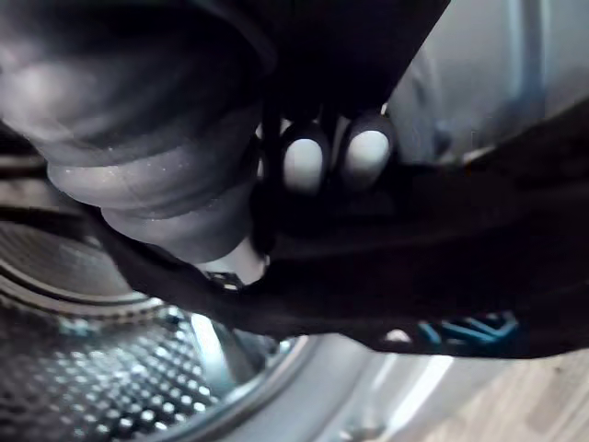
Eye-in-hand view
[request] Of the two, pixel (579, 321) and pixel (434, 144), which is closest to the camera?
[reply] pixel (579, 321)
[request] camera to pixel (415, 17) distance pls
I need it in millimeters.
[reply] 74
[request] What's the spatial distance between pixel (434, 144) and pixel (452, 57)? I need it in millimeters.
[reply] 42
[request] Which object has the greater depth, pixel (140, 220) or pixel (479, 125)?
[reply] pixel (479, 125)
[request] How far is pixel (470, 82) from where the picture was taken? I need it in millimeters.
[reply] 140
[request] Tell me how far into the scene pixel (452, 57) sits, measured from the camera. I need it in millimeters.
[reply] 134
